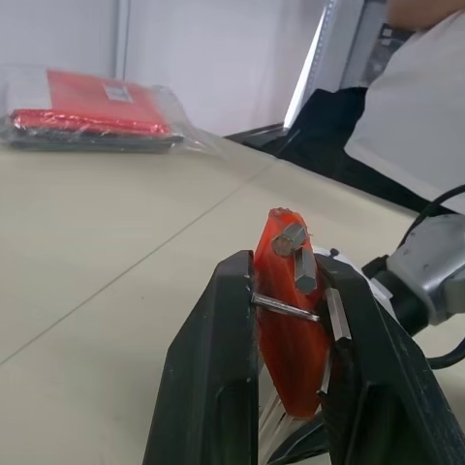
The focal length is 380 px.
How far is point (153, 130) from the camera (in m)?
0.575
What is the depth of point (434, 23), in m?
0.646
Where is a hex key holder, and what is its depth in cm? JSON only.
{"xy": [286, 319], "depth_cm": 7.8}
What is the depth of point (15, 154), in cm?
48.8
